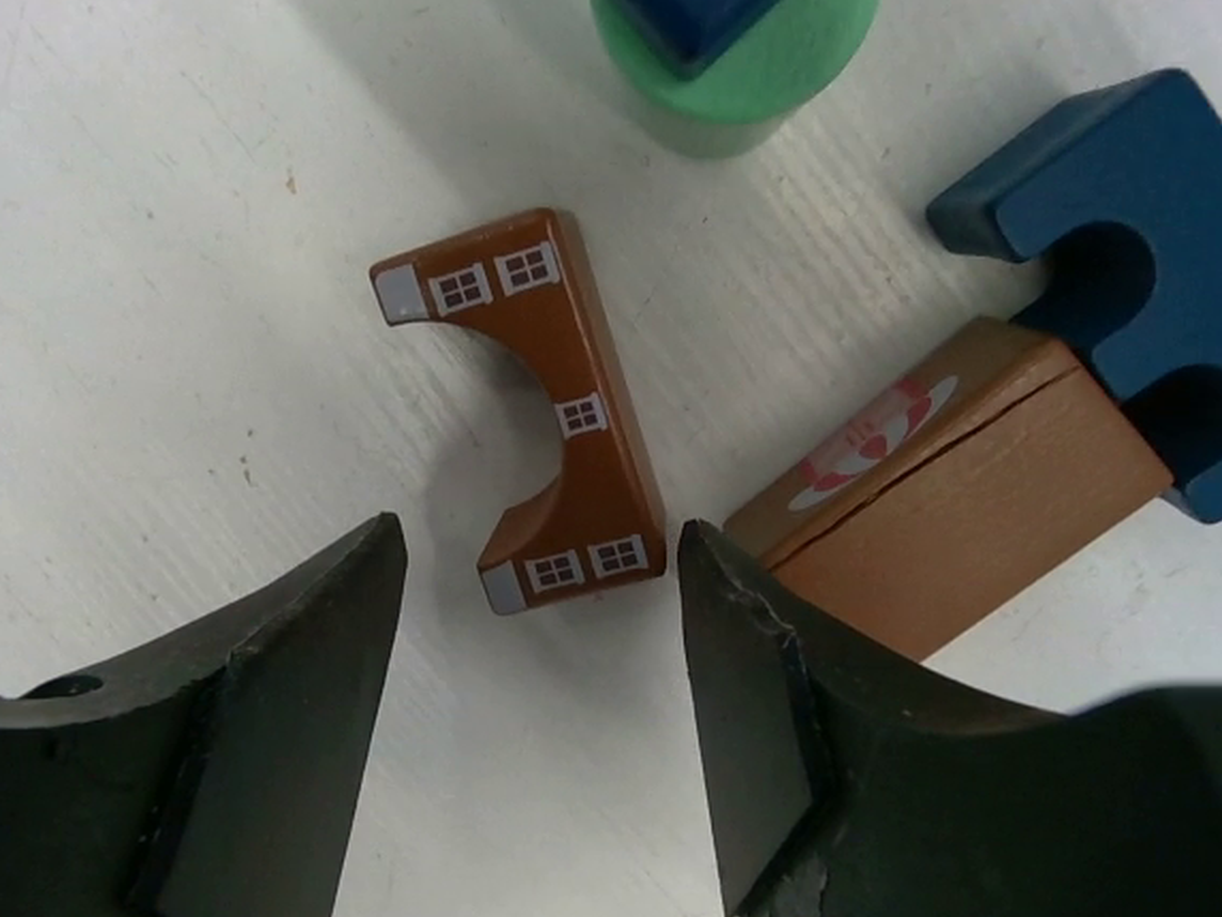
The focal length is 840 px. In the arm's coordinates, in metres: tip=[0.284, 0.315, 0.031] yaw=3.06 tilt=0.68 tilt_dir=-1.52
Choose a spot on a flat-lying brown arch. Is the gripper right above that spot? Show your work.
Flat-lying brown arch: at (605, 458)
Spot straight below the gripper: (540, 537)
Gap right in the picture: about 0.012 m
Gap up in the picture: about 0.019 m
Picture right, in the arm's axes = (cos(yaw), sin(yaw)) = (cos(3.06), sin(3.06)) = (-0.997, 0.082)
Picture up, in the arm's axes = (-sin(yaw), cos(yaw)) = (-0.082, -0.997)
Move = gap right * picture right + gap up * picture up = 0.012 * (-0.997, 0.082) + 0.019 * (-0.082, -0.997) = (-0.014, -0.018) m
Goal = tip + move = (0.284, 0.315) + (-0.014, -0.018) = (0.270, 0.297) m
Length of the move = sqrt((-0.014)^2 + (-0.018)^2) = 0.023 m
Lined up (within 0.02 m)? 0.023 >= 0.02, so no
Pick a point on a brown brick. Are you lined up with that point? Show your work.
Brown brick: at (936, 507)
Spot straight below the gripper: (540, 537)
Gap right in the picture: about 0.062 m
Gap up in the picture: about 0.013 m
Picture right, in the arm's axes = (cos(yaw), sin(yaw)) = (cos(3.06), sin(3.06)) = (-0.997, 0.082)
Picture up, in the arm's axes = (-sin(yaw), cos(yaw)) = (-0.082, -0.997)
Move = gap right * picture right + gap up * picture up = 0.062 * (-0.997, 0.082) + 0.013 * (-0.082, -0.997) = (-0.063, -0.008) m
Goal = tip + move = (0.284, 0.315) + (-0.063, -0.008) = (0.221, 0.307) m
Length of the move = sqrt((-0.063)^2 + (-0.008)^2) = 0.064 m
Lined up (within 0.02 m)? 0.064 >= 0.02, so no
